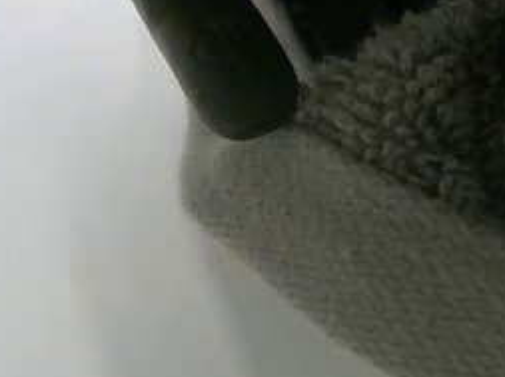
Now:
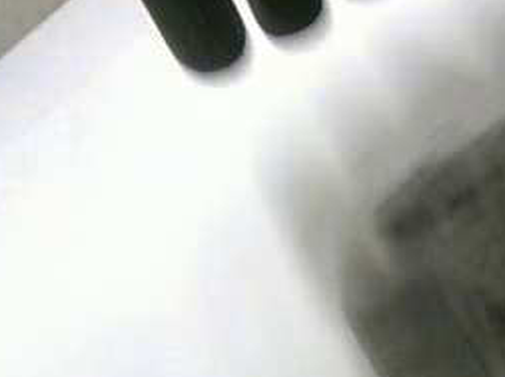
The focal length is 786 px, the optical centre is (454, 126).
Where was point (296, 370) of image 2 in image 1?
out of view
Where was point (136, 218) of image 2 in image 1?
out of view
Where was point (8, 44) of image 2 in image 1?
out of view
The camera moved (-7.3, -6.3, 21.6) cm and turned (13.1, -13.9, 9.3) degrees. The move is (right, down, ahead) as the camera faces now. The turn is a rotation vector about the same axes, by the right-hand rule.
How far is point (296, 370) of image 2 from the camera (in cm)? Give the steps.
In image 1: out of view, so can't triangulate
Estimated depth ≈ 17.5 cm
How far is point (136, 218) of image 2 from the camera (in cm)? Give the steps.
In image 1: out of view, so can't triangulate
Estimated depth ≈ 26.2 cm
